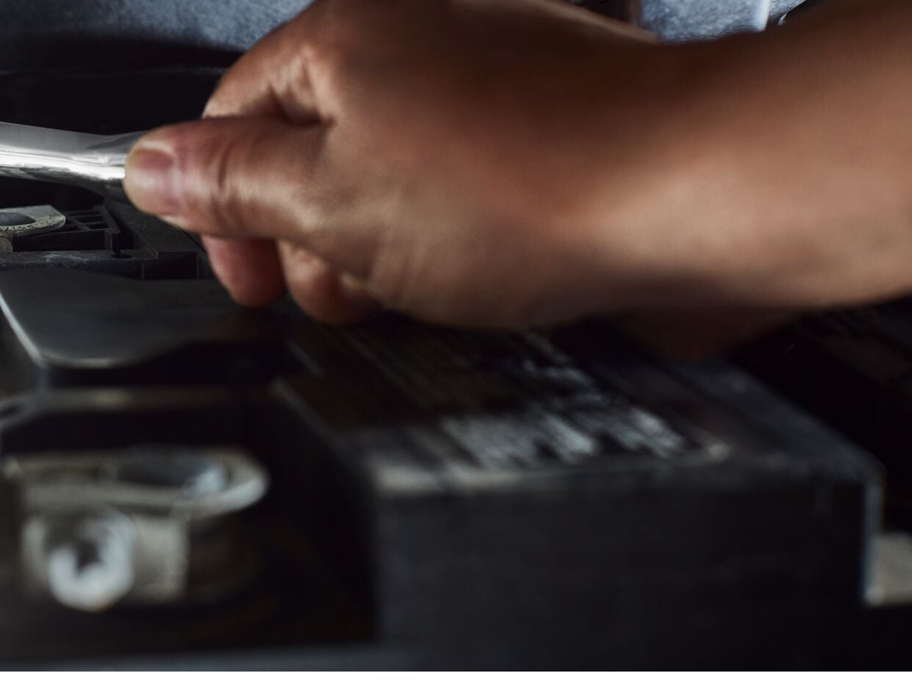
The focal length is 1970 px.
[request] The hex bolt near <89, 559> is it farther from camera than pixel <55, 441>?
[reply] no
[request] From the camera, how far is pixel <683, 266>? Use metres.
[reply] 0.476 metres
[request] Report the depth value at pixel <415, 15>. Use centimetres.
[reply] 51.5 centimetres
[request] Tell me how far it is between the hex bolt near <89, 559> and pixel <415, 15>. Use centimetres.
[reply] 17.9 centimetres
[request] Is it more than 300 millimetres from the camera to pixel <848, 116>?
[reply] yes
